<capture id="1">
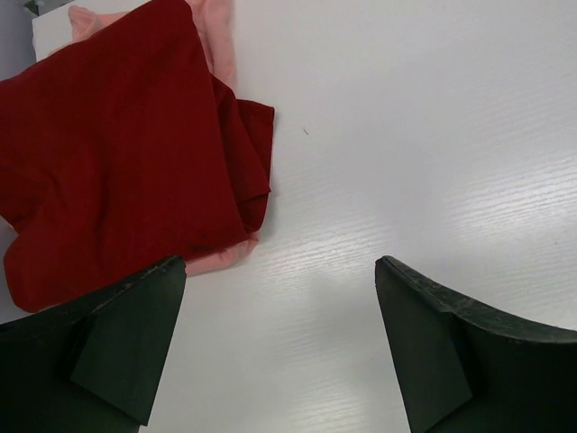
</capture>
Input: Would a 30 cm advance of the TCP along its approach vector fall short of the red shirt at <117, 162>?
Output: No
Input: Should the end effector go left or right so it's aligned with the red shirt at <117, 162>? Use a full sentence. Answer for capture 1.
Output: For alignment with the red shirt at <117, 162>, the direction of travel is left.
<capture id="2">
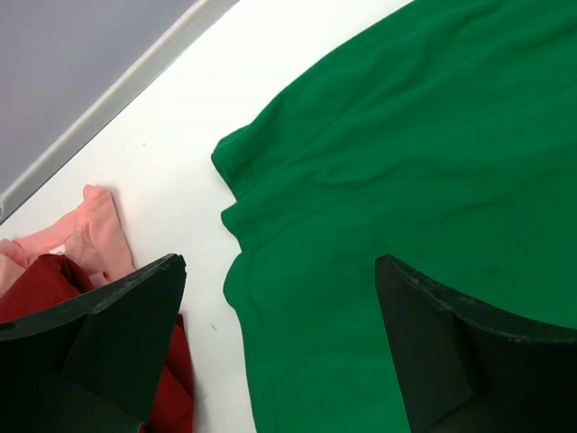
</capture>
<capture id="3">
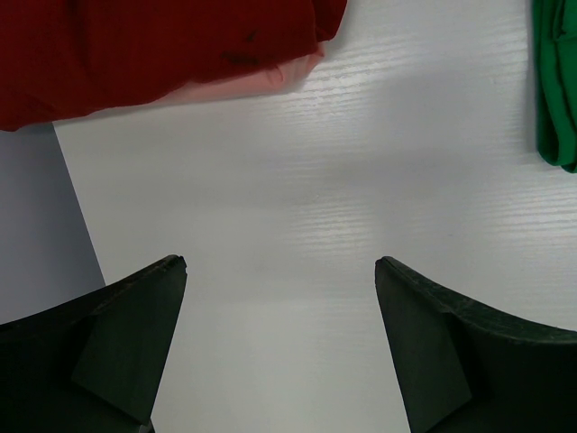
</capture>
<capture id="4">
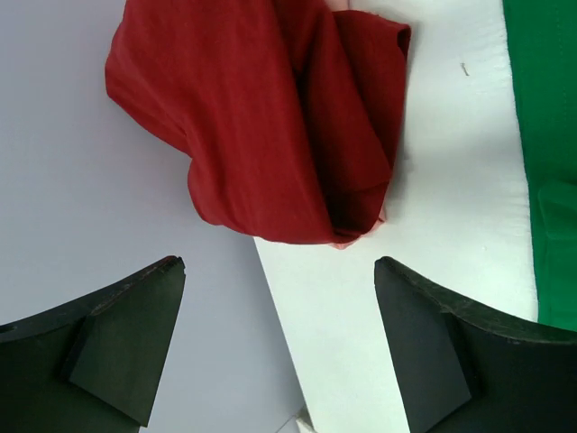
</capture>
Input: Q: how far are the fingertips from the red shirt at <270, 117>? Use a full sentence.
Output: The straight-line distance between the gripper tips and the red shirt at <270, 117> is 9.1 cm.
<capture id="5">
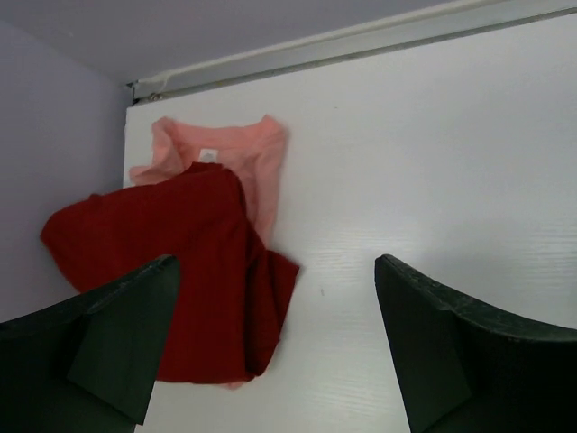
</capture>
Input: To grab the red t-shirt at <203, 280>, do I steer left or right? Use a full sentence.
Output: Relative to my fingers, the red t-shirt at <203, 280> is on my left.
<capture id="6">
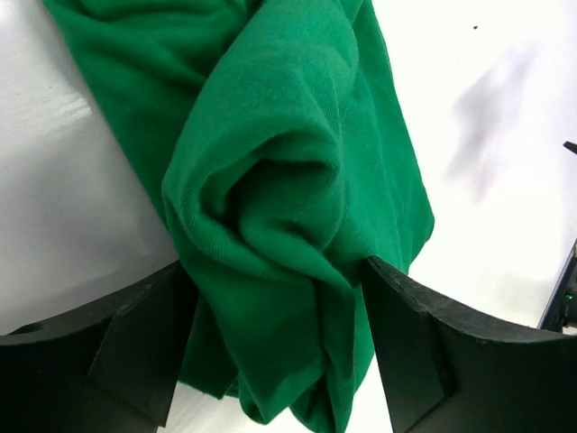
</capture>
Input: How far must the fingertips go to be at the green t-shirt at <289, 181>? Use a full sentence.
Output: The green t-shirt at <289, 181> sits 5.9 cm from the gripper's fingertips.
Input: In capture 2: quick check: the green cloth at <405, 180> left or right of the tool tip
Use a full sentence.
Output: With the gripper as reference, the green cloth at <405, 180> sits to the right.
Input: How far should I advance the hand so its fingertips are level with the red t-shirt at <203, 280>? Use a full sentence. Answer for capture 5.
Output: The approach depth from the fingertips to the red t-shirt at <203, 280> is about 9.1 cm.
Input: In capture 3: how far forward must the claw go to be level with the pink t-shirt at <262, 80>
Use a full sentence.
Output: The approach depth from the fingertips to the pink t-shirt at <262, 80> is about 10.1 cm.
